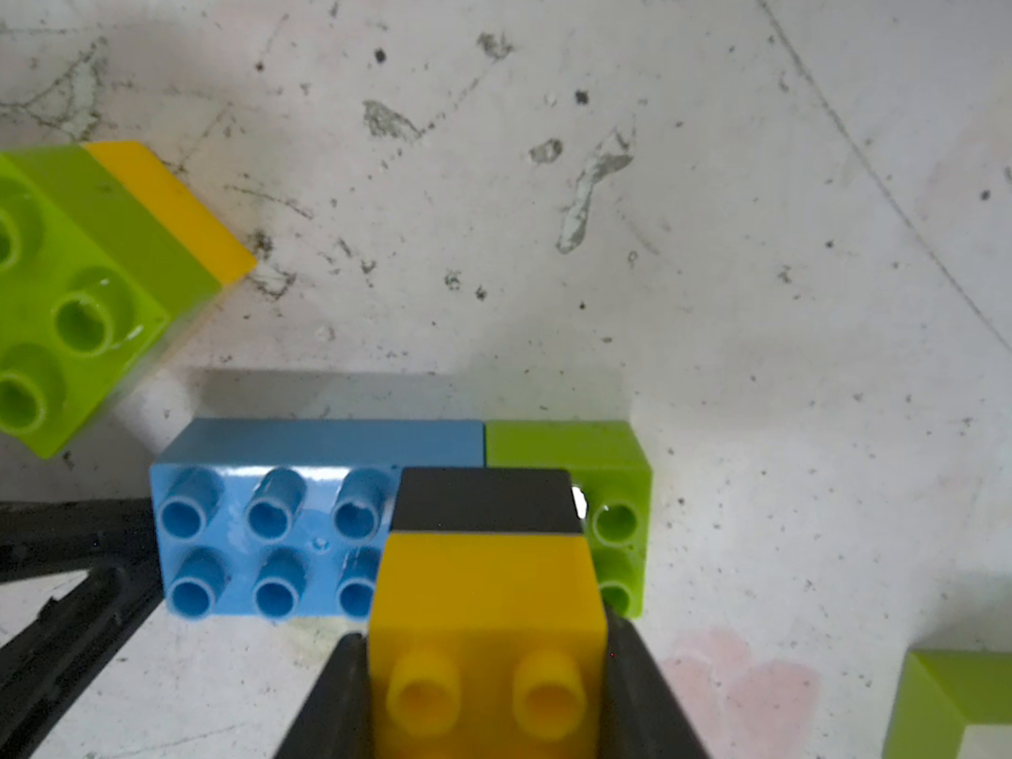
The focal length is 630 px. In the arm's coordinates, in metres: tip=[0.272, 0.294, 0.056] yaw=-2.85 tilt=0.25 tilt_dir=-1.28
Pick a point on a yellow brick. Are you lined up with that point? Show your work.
Yellow brick: pixel (490, 599)
Where the gripper would land: (478, 667)
Offset right in the image ~ 0.001 m
Offset up in the image ~ 0.015 m
Image right, in the arm's axes = (cos(yaw), sin(yaw)) = (cos(-2.85), sin(-2.85)) = (-0.958, -0.287)
Image up, in the arm's axes = (-sin(yaw), cos(yaw)) = (0.287, -0.958)
Move = offset right * image right + offset up * image up = 0.001 * (-0.958, -0.287) + 0.015 * (0.287, -0.958) = (0.003, -0.015) m
Goal = tip + move = (0.272, 0.294) + (0.003, -0.015) = (0.275, 0.279) m
Length of the move = sqrt(0.003**2 + (-0.015)**2) = 0.015 m
Lined up (within 0.02 m)? 0.015 < 0.02, so yes
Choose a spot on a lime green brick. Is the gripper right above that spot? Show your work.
Lime green brick: pixel (615, 493)
Where the gripper would land: (478, 667)
Offset right in the image ~ 0.026 m
Offset up in the image ~ 0.012 m
Image right, in the arm's axes = (cos(yaw), sin(yaw)) = (cos(-2.85), sin(-2.85)) = (-0.958, -0.287)
Image up, in the arm's axes = (-sin(yaw), cos(yaw)) = (0.287, -0.958)
Move = offset right * image right + offset up * image up = 0.026 * (-0.958, -0.287) + 0.012 * (0.287, -0.958) = (-0.021, -0.019) m
Goal = tip + move = (0.272, 0.294) + (-0.021, -0.019) = (0.251, 0.275) m
Length of the move = sqrt((-0.021)**2 + (-0.019)**2) = 0.028 m
Lined up (within 0.02 m)? 0.028 >= 0.02, so no
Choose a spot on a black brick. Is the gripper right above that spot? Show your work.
Black brick: pixel (483, 501)
Where the gripper would land: (478, 667)
Offset right in the image ~ 0.000 m
Offset up in the image ~ 0.018 m
Image right, in the arm's axes = (cos(yaw), sin(yaw)) = (cos(-2.85), sin(-2.85)) = (-0.958, -0.287)
Image up, in the arm's axes = (-sin(yaw), cos(yaw)) = (0.287, -0.958)
Move = offset right * image right + offset up * image up = 0.000 * (-0.958, -0.287) + 0.018 * (0.287, -0.958) = (0.005, -0.017) m
Goal = tip + move = (0.272, 0.294) + (0.005, -0.017) = (0.277, 0.277) m
Length of the move = sqrt(0.005**2 + (-0.017)**2) = 0.018 m
Lined up (within 0.02 m)? 0.018 < 0.02, so yes
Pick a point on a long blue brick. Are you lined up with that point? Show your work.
Long blue brick: pixel (284, 522)
Where the gripper would land: (478, 667)
Offset right in the image ~ -0.038 m
Offset up in the image ~ 0.006 m
Image right, in the arm's axes = (cos(yaw), sin(yaw)) = (cos(-2.85), sin(-2.85)) = (-0.958, -0.287)
Image up, in the arm's axes = (-sin(yaw), cos(yaw)) = (0.287, -0.958)
Move = offset right * image right + offset up * image up = -0.038 * (-0.958, -0.287) + 0.006 * (0.287, -0.958) = (0.038, 0.005) m
Goal = tip + move = (0.272, 0.294) + (0.038, 0.005) = (0.310, 0.299) m
Length of the move = sqrt(0.038**2 + 0.005**2) = 0.038 m
Lined up (within 0.02 m)? 0.038 >= 0.02, so no
